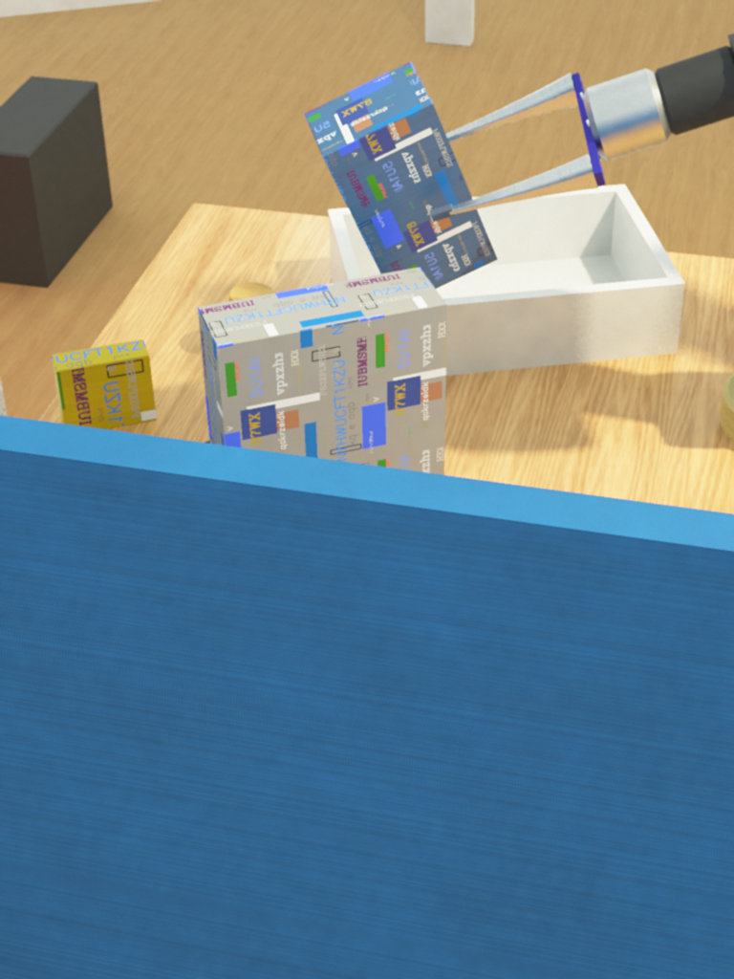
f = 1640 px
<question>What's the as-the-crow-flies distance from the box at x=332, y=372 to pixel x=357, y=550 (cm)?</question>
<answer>63 cm</answer>
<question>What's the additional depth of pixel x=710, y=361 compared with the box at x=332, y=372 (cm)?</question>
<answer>33 cm</answer>
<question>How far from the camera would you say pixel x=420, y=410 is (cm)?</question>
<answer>124 cm</answer>
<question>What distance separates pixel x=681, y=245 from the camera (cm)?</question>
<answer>336 cm</answer>
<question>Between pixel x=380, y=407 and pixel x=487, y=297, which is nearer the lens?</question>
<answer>Pixel x=380, y=407</answer>
